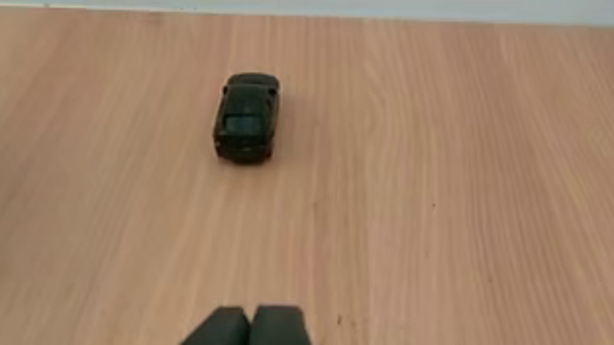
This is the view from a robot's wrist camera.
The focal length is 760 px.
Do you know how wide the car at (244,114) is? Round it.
My estimate is 3 cm.
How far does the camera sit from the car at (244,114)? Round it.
It's about 36 cm away.
